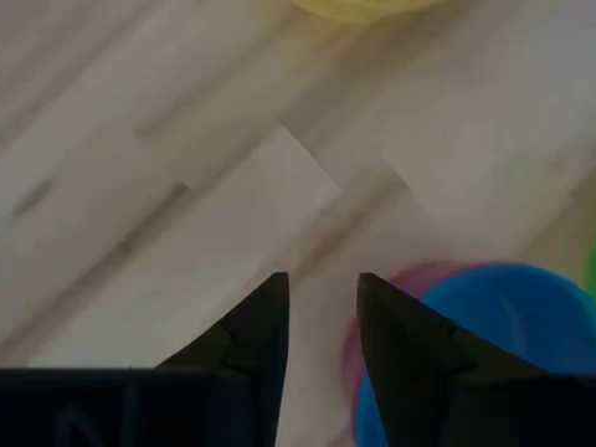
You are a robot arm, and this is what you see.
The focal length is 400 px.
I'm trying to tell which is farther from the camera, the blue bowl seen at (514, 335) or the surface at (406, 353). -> the blue bowl seen at (514, 335)
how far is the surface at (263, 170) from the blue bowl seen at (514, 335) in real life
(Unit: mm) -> 155 mm
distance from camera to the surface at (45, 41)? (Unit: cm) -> 16.3 cm
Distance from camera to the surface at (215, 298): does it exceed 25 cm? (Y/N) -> N
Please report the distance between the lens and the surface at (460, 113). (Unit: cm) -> 20.3 cm
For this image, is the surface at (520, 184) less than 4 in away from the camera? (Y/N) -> N
